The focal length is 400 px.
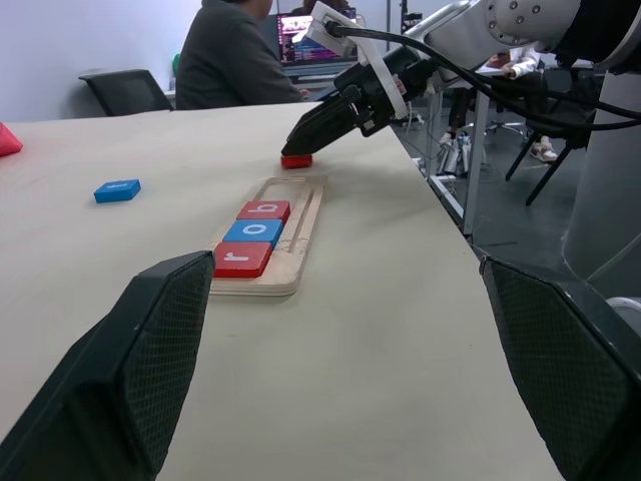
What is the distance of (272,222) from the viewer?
0.820 ft

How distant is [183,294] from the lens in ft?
0.264

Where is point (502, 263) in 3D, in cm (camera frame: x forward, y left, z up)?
(9.5, -4.4, -0.5)

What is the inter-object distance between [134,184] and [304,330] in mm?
245

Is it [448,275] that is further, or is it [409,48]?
[409,48]

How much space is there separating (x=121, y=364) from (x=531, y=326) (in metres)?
0.075

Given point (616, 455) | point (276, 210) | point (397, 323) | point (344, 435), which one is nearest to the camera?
point (616, 455)

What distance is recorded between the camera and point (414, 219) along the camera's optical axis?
271mm

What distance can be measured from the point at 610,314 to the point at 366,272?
15.1cm

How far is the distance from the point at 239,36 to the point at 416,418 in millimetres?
1029

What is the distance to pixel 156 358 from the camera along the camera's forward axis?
68 mm

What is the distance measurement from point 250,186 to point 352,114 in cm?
10.8

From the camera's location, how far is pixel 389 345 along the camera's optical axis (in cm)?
16.2

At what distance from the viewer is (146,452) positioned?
0.214ft

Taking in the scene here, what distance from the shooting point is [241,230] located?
245mm

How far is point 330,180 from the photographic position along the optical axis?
347 millimetres

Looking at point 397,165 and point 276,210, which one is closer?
point 276,210

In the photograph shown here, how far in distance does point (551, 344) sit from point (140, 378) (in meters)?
0.072

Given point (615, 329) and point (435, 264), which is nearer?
point (615, 329)

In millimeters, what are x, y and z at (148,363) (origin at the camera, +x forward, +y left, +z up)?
(66, 29, -20)

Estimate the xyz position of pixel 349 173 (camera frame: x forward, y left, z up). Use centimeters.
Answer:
(35.9, -2.5, 6.2)

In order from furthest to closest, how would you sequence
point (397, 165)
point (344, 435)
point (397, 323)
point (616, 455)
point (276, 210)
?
point (397, 165) → point (276, 210) → point (397, 323) → point (344, 435) → point (616, 455)

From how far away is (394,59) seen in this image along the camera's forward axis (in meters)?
0.320
